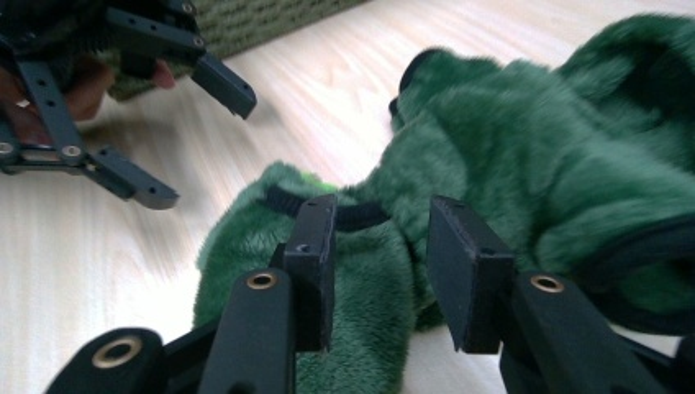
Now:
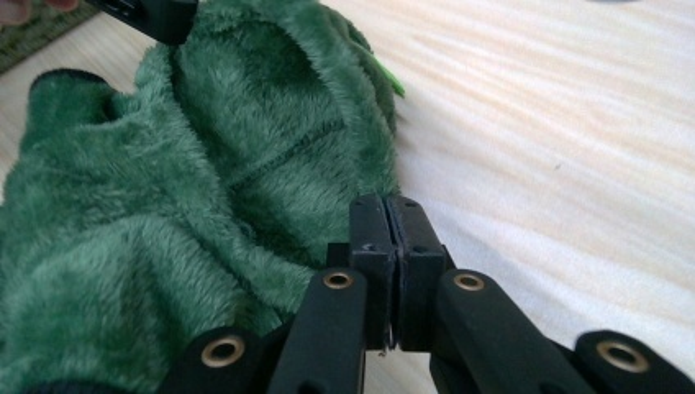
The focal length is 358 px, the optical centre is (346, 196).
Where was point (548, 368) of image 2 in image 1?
on the gripper
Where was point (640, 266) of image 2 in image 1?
out of view
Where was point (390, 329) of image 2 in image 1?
on the gripper
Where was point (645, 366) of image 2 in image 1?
on the gripper
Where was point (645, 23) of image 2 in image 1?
out of view
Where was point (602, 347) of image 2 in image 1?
on the gripper
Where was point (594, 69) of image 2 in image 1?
out of view
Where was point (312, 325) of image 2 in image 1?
on the gripper
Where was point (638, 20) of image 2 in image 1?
out of view
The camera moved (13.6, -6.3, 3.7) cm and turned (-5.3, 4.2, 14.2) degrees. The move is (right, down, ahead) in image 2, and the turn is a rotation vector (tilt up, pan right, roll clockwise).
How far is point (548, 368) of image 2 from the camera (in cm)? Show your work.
Same point in image 1: it moves with the camera, so can't triangulate
Depth by eye ≈ 4.9 cm
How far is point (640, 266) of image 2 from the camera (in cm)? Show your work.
Same point in image 1: out of view, so can't triangulate
Depth by eye ≈ 12.0 cm
